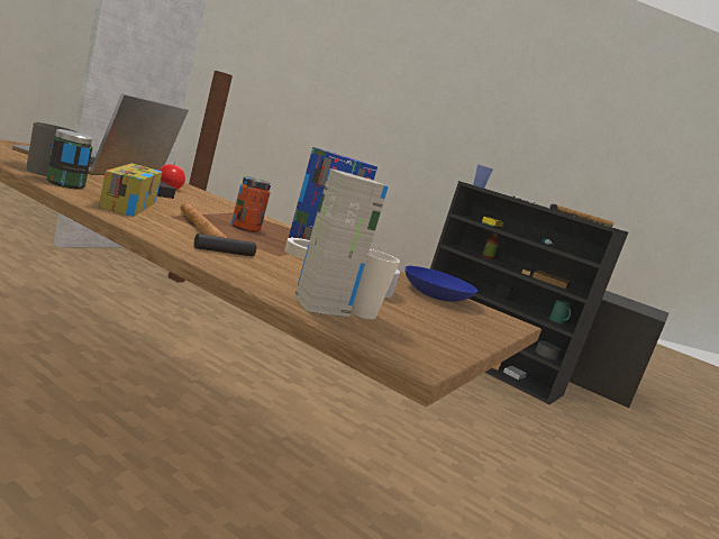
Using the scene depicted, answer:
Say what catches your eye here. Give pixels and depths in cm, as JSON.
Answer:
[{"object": "cup", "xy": [374, 284], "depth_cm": 87.2}, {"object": "jar", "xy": [251, 204], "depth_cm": 125.6}, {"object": "bowl", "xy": [439, 280], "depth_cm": 126.4}, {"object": "box", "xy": [339, 243], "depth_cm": 82.3}]

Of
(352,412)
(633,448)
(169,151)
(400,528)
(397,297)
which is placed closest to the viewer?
(397,297)

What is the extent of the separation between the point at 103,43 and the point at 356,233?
7.546 feet

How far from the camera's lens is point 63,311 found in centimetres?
206.5

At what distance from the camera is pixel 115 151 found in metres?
1.429

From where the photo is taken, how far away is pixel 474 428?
2.117m

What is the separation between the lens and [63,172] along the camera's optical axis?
1157 mm

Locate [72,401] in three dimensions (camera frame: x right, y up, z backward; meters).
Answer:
(-0.782, -0.360, -1.538)

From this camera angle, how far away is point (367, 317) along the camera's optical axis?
2.921 ft

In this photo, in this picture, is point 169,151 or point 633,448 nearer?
point 169,151

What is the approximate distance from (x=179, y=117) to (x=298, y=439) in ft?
3.312

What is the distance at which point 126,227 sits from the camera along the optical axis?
1.006 meters

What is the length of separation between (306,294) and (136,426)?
92.4cm

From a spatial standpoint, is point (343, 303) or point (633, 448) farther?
point (633, 448)

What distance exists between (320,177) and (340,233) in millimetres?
495

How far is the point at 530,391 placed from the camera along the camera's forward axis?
2651mm

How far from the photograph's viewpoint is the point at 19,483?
47.08 inches

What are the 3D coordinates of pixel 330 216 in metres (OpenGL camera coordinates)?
(-0.041, 0.077, -0.817)
